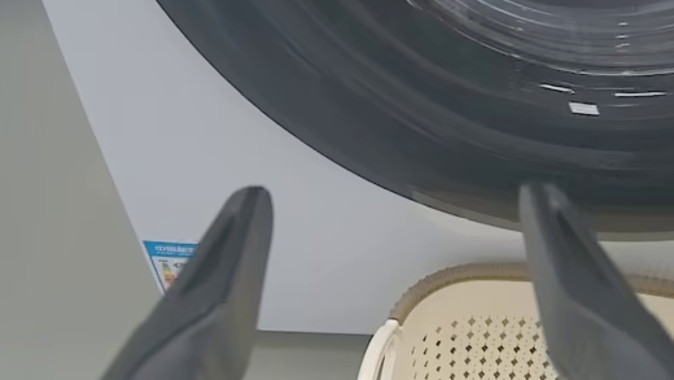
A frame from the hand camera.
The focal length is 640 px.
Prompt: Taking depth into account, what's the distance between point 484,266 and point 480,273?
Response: 0.005 m

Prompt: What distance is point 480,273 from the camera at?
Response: 0.401 m

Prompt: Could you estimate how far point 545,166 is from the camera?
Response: 0.305 m

